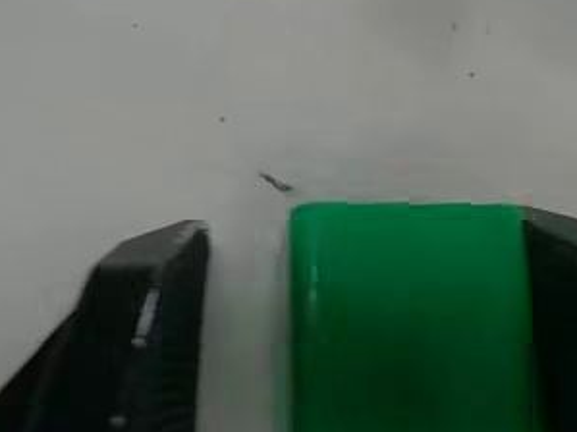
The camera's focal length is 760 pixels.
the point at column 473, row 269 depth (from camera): 0.088 m
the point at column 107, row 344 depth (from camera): 0.068 m
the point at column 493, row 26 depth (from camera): 0.116 m
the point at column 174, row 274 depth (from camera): 0.081 m
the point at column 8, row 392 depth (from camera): 0.067 m
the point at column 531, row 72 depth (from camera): 0.115 m
